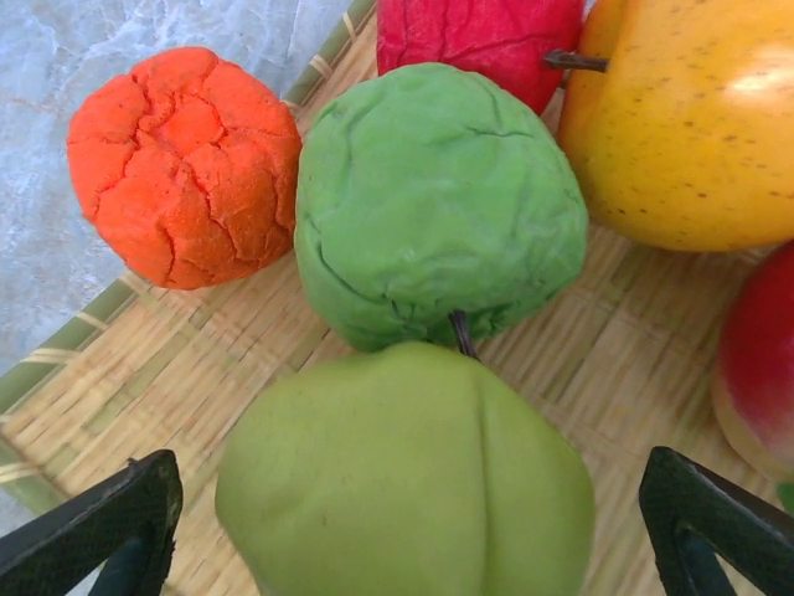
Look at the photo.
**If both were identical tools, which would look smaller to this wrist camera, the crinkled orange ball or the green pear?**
the crinkled orange ball

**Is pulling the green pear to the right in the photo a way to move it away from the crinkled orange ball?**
yes

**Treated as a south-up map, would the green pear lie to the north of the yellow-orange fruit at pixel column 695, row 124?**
yes

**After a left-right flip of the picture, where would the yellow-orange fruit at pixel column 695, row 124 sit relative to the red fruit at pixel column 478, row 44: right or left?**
left

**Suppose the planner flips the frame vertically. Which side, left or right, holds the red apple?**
right

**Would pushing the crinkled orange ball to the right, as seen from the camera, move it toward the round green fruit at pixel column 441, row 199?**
yes

